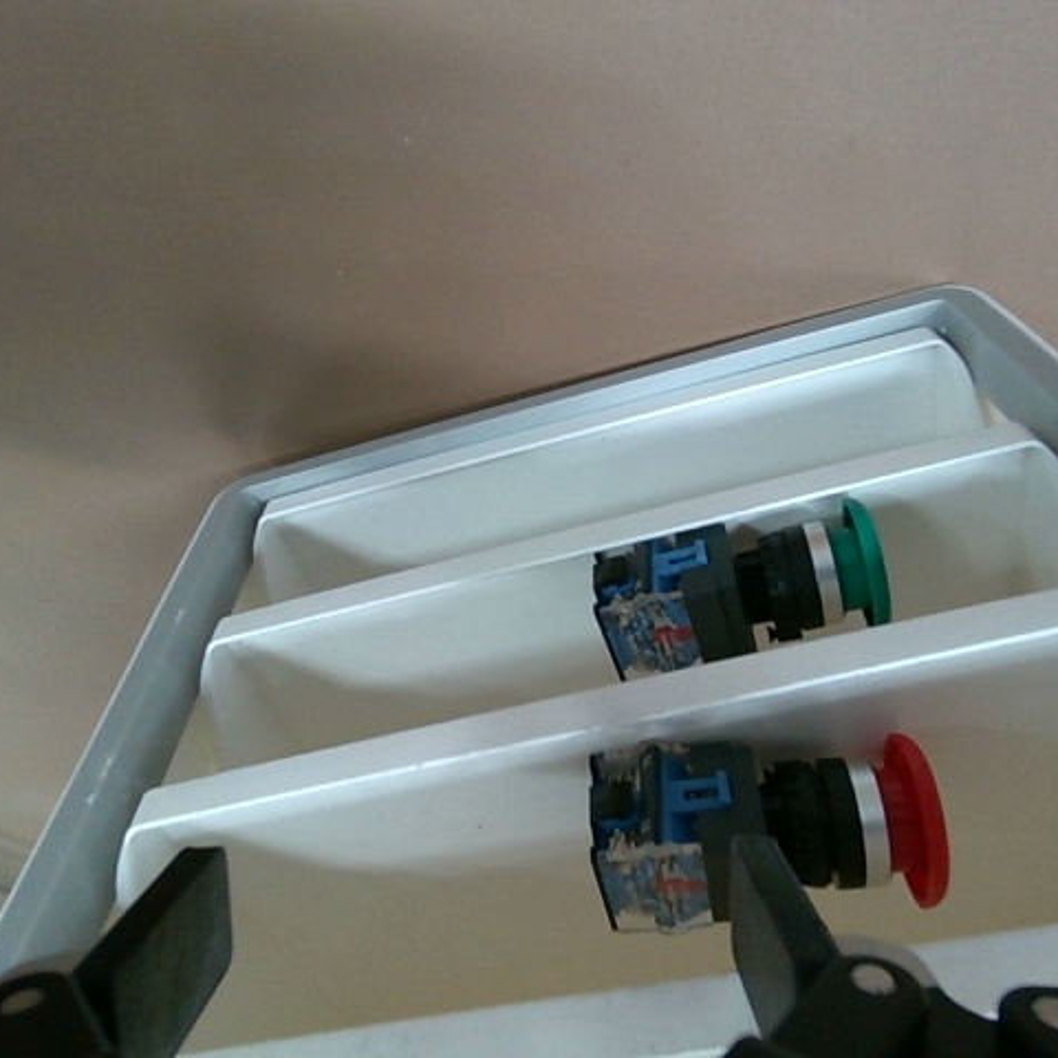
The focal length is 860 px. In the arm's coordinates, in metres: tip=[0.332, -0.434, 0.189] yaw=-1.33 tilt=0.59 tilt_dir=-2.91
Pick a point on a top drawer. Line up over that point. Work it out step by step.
Top drawer: at (488, 761)
Spot straight below the gripper: (508, 382)
Error right in the picture ~ -0.001 m
Error up in the picture ~ -0.013 m
Picture right, in the arm's axes = (cos(yaw), sin(yaw)) = (cos(-1.33), sin(-1.33)) = (0.238, -0.971)
Picture up, in the arm's axes = (-sin(yaw), cos(yaw)) = (0.971, 0.238)
Move = error right * picture right + error up * picture up = -0.001 * (0.238, -0.971) + (-0.013) * (0.971, 0.238) = (-0.013, -0.002) m
Goal = tip + move = (0.332, -0.434) + (-0.013, -0.002) = (0.319, -0.436) m
Length of the move = sqrt((-0.013)**2 + (-0.002)**2) = 0.013 m
Lined up before moving (within 0.02 m)? 0.013 < 0.02, so yes
